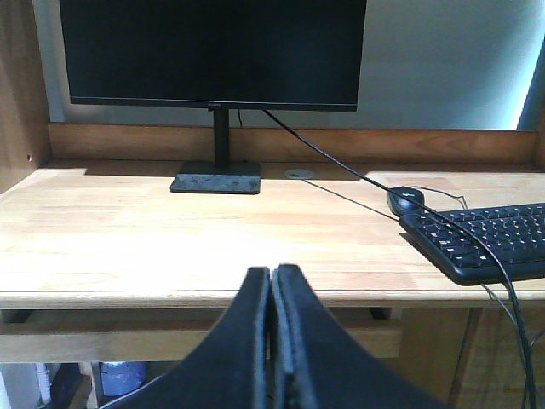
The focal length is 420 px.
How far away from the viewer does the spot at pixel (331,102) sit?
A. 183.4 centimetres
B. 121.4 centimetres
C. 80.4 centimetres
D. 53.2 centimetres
C.
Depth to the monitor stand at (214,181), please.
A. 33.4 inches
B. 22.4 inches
A.
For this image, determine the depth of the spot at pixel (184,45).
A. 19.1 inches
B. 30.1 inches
B.
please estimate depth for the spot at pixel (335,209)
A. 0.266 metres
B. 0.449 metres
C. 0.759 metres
C.
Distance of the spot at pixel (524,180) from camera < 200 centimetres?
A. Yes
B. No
A.
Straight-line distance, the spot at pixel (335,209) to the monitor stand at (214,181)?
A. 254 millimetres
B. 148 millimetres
A.
